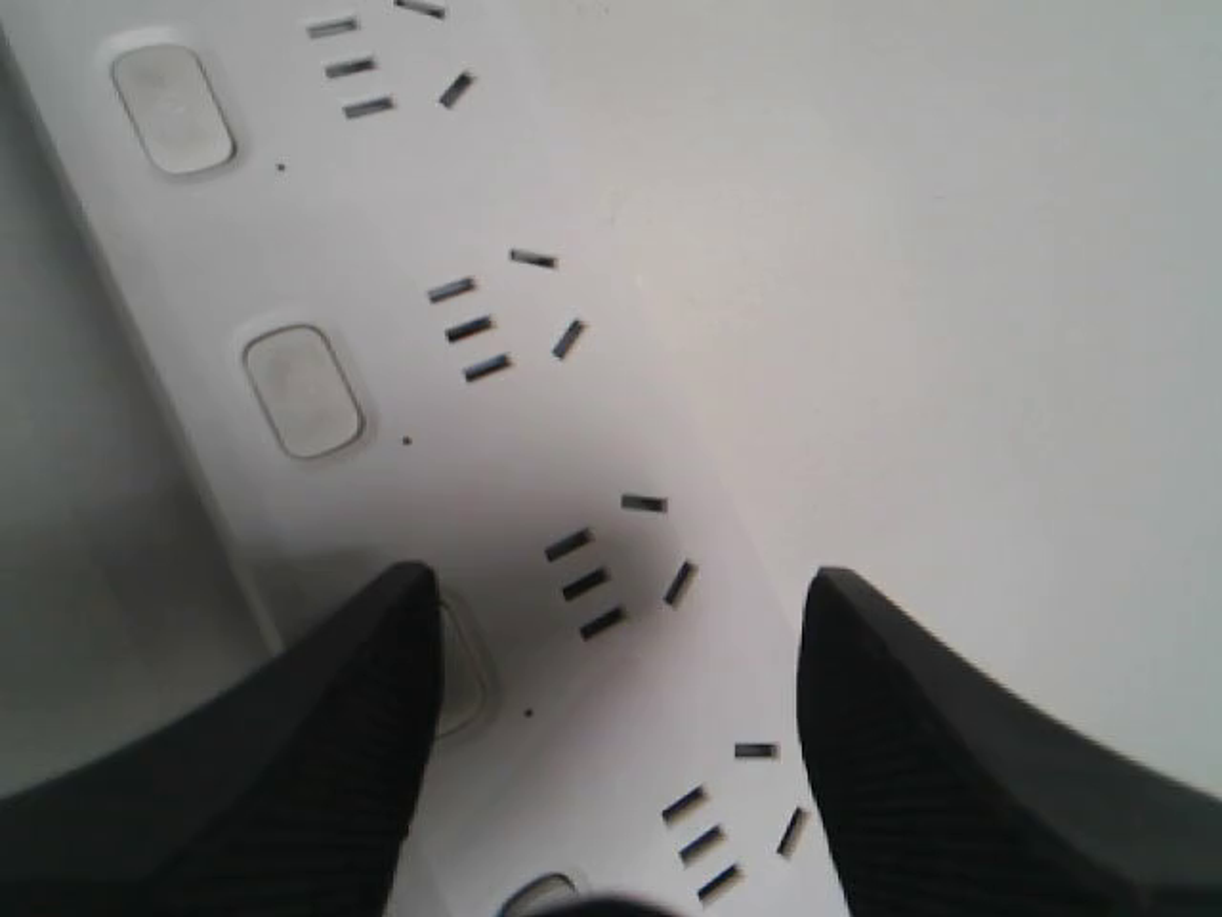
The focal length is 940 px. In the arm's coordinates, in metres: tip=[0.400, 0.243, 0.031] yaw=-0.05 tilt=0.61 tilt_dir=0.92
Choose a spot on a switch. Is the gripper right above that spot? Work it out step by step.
Switch: at (461, 669)
Going straight down, the gripper lands at: (570, 663)
Offset right in the image ≈ -0.016 m
Offset up in the image ≈ 0.000 m
Image right, in the arm's axes = (cos(yaw), sin(yaw)) = (cos(-0.05), sin(-0.05)) = (0.999, -0.050)
Image up, in the arm's axes = (-sin(yaw), cos(yaw)) = (0.050, 0.999)
Move = offset right × image right + offset up × image up = -0.016 × (0.999, -0.050) + 0.000 × (0.050, 0.999) = (-0.016, 0.001) m
New position = tip + move = (0.400, 0.243) + (-0.016, 0.001) = (0.384, 0.244) m
Distance to move = √((-0.016)² + 0.001²) = 0.016 m
Lined up (within 0.02 m)? 0.016 < 0.02, so yes
